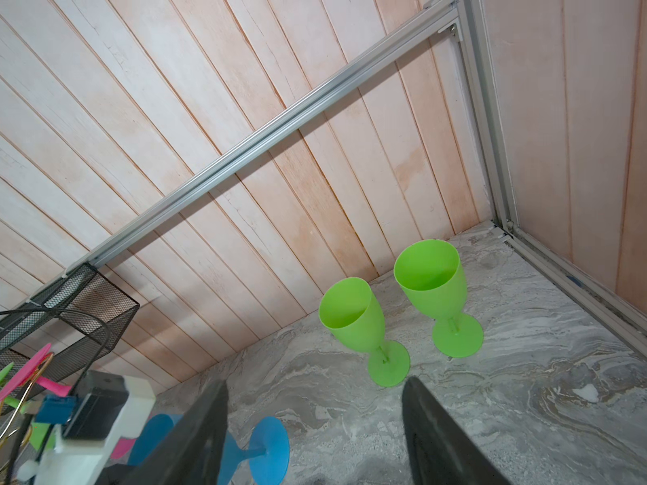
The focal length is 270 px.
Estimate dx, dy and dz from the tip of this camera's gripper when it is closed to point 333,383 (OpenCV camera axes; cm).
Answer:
(2.2, 19.2, 40.4)

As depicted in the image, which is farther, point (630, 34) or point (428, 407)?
point (630, 34)

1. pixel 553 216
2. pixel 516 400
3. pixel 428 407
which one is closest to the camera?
pixel 428 407

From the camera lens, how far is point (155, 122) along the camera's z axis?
17.57 inches

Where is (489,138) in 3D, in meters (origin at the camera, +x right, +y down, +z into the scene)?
(0.288, -0.171, 0.477)

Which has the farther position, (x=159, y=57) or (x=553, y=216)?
(x=553, y=216)

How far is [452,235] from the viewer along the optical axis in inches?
24.21

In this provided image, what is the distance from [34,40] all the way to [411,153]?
2.025ft

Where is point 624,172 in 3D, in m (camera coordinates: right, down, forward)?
(0.340, -0.075, 0.318)

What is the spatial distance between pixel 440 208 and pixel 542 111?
23.2 cm

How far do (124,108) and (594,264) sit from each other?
0.79 meters

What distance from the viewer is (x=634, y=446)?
28.8 centimetres

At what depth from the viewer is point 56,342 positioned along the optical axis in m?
0.65

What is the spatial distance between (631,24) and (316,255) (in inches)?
19.94

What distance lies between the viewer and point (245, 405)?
56.5 cm

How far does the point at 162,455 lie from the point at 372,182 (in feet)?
1.70

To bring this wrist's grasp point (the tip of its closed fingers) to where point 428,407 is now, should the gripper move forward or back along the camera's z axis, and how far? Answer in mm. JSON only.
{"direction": "back", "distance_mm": 18}

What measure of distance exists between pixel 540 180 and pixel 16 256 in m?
0.99

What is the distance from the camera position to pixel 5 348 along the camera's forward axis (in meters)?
0.46

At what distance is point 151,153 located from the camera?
47.0 centimetres

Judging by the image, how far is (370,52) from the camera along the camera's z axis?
1.271ft

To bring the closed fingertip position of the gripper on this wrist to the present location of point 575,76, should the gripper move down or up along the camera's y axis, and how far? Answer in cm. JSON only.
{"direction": "up", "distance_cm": 22.4}

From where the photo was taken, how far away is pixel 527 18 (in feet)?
1.07

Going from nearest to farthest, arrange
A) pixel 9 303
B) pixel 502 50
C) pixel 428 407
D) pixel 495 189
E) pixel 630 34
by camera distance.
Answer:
1. pixel 428 407
2. pixel 630 34
3. pixel 502 50
4. pixel 495 189
5. pixel 9 303

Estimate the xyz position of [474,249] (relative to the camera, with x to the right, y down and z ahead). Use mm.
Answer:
(296, 12, 544)

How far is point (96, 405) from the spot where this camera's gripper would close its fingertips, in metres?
0.17

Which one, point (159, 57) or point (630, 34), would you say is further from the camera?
point (159, 57)
